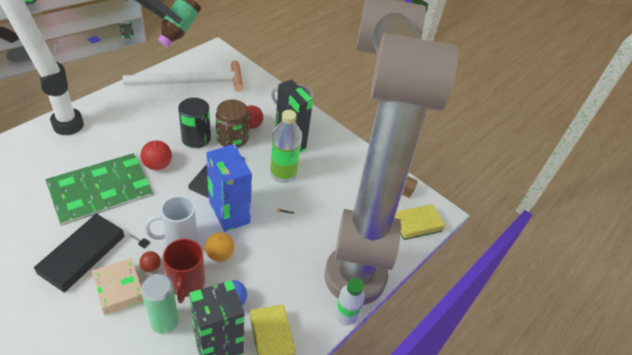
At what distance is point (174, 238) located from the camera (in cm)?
106.2

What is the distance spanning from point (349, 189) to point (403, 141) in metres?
0.458

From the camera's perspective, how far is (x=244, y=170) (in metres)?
1.055

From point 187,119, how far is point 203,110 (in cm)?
4.6

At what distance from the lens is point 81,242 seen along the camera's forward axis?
1.062 m

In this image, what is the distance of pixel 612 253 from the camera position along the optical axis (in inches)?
96.21

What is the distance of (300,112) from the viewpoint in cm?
123.3

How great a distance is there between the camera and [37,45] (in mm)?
1111

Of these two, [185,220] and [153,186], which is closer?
[185,220]

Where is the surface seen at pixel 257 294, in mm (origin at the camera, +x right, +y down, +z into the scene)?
(-119, 236, 1061)

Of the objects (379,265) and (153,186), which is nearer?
(379,265)

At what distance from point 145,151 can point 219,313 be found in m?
0.526

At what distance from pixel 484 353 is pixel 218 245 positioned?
1396 mm

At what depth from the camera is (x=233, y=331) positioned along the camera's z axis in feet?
2.826

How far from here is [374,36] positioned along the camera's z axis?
92.4cm

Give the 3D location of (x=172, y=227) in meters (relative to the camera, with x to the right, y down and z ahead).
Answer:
(-0.284, 0.098, 1.034)

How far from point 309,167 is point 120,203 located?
0.453 metres

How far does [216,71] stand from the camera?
1.524m

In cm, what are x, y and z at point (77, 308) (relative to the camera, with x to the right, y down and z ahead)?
(-45.6, 25.1, 99.6)

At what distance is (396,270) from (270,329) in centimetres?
31.3
